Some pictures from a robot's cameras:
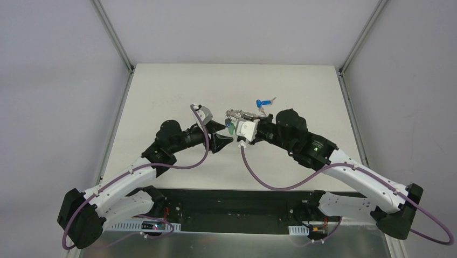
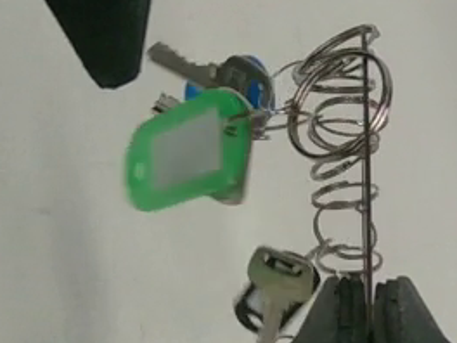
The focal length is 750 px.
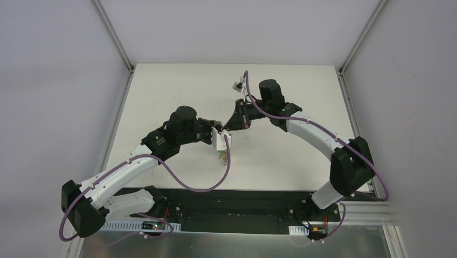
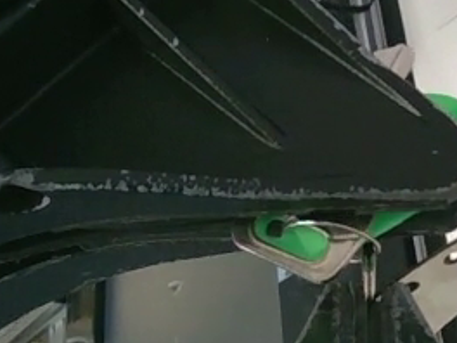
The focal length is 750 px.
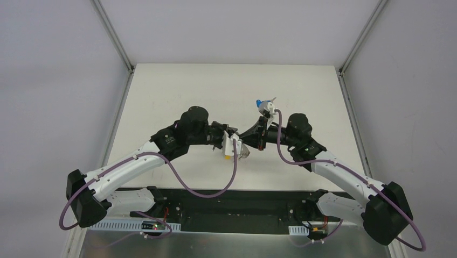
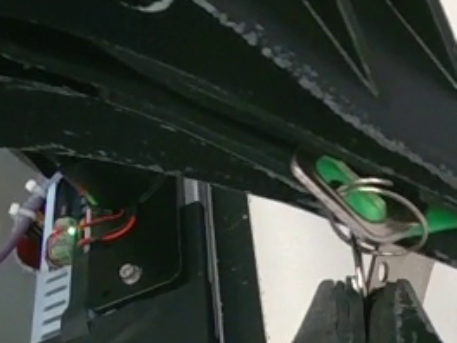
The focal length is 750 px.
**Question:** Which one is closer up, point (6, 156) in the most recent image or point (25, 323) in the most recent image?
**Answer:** point (25, 323) in the most recent image

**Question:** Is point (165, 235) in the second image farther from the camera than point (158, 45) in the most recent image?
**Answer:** Yep.

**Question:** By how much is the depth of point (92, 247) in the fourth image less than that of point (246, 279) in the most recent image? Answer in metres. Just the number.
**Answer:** 0.321

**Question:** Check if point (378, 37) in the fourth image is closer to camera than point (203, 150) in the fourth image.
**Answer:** Nope.

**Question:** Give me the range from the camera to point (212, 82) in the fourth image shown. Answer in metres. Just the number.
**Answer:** 0.140

